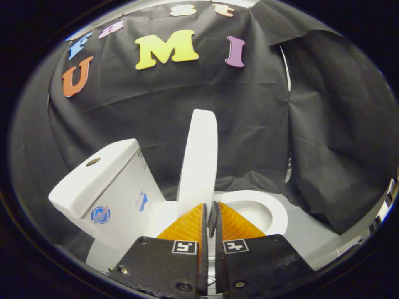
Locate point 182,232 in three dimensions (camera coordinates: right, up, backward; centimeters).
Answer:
(-1.5, -7.6, -8.7)

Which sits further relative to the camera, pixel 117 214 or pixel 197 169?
pixel 117 214

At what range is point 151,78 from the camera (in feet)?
2.217

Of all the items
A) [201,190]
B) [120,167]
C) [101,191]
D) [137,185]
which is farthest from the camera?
[137,185]

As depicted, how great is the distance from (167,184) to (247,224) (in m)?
1.030

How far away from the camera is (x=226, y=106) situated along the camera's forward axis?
862 mm

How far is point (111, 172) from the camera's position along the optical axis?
0.253 meters

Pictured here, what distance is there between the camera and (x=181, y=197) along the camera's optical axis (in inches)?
5.63

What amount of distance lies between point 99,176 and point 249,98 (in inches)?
37.70

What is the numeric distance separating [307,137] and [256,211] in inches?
24.41

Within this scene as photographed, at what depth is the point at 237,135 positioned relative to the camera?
96.6 centimetres

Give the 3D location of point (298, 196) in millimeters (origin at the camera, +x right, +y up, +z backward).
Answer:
(814, -458, -818)

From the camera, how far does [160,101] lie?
2.525ft

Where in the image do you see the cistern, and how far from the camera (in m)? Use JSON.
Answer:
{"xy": [100, 178], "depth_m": 0.205}

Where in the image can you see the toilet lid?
(198, 158)

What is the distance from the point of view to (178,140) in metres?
0.922

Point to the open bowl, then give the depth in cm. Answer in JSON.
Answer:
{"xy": [260, 210], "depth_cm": 44.0}

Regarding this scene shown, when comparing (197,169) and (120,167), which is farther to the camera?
(120,167)

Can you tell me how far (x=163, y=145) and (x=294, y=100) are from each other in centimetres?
99.0

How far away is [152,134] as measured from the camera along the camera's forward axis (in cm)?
86.7
